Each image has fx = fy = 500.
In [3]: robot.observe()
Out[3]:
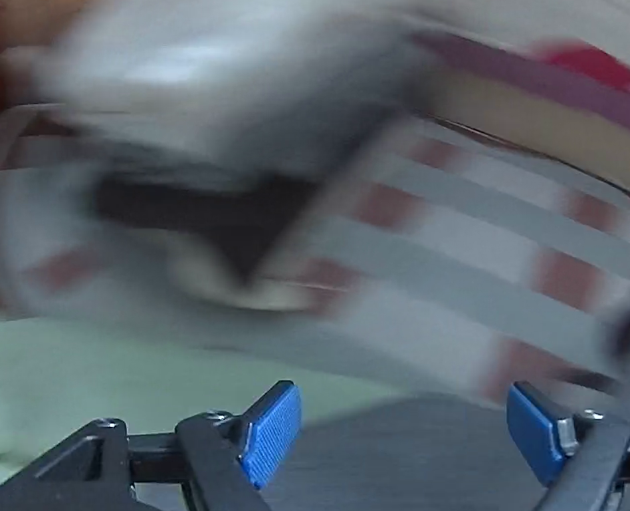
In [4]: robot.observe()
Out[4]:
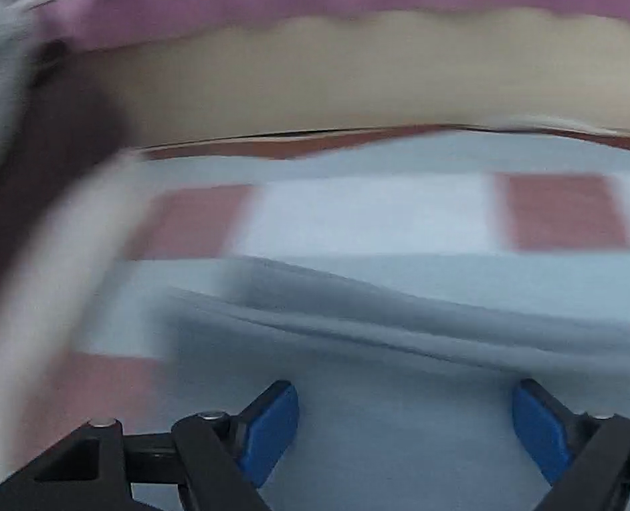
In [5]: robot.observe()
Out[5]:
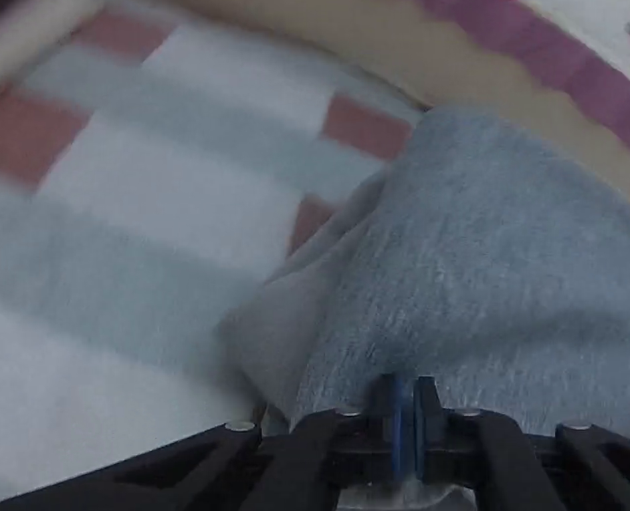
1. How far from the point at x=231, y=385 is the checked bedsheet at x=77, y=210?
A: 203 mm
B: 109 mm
B
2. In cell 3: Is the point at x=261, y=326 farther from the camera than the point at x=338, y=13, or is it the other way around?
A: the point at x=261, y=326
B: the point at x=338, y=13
A
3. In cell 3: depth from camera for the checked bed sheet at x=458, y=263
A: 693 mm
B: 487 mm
B
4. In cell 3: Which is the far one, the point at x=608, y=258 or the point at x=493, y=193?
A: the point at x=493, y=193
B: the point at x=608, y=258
A
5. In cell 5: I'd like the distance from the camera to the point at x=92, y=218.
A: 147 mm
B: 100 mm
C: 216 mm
C
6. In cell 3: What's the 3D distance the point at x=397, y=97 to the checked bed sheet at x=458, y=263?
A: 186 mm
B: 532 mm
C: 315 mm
A
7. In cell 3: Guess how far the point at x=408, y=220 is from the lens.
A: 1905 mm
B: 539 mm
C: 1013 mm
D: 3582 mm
B
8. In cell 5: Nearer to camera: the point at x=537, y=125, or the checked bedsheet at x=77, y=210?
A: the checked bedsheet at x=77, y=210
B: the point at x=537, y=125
A
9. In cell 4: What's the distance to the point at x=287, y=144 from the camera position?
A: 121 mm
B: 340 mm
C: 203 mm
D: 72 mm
B
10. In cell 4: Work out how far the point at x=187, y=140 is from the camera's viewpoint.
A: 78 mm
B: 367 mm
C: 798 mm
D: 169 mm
B
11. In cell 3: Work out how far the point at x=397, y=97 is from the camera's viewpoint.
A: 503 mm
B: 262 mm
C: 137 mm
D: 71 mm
A
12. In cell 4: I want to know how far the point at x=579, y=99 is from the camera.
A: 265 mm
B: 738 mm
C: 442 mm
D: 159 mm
A
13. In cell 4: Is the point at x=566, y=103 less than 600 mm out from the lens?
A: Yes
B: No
A
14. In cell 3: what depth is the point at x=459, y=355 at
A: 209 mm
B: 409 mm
B
